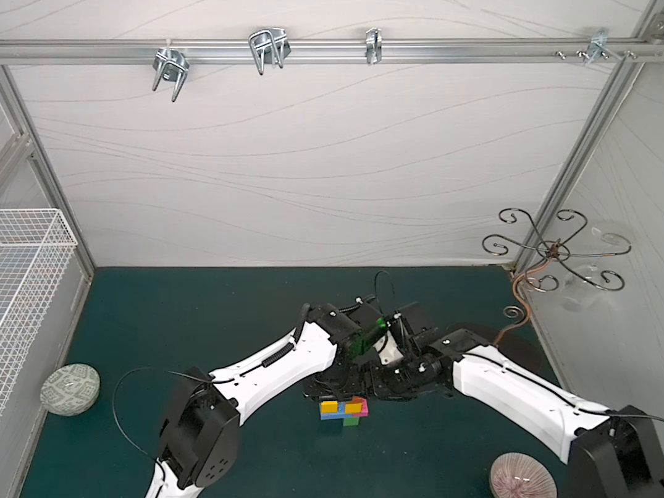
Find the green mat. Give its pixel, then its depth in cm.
(456, 476), 84.2 cm
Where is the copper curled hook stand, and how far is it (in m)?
(546, 253), 0.825 m
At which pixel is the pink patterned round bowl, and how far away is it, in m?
(524, 485), 0.847 m
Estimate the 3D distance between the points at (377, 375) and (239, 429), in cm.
33.9
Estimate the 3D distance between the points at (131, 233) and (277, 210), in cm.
39.4
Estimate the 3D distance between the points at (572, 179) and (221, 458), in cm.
100.4
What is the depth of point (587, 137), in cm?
95.9
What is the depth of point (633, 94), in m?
0.879
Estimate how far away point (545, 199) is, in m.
1.106
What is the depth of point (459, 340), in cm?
64.5
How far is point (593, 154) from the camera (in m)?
0.980
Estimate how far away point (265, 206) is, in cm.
112.9
